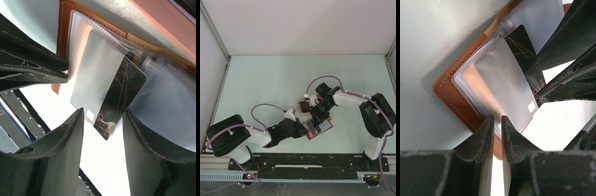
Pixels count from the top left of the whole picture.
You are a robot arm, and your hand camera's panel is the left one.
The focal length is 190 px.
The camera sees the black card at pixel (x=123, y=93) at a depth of 134 millimetres.
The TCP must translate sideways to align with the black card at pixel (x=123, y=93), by 15 millimetres right.
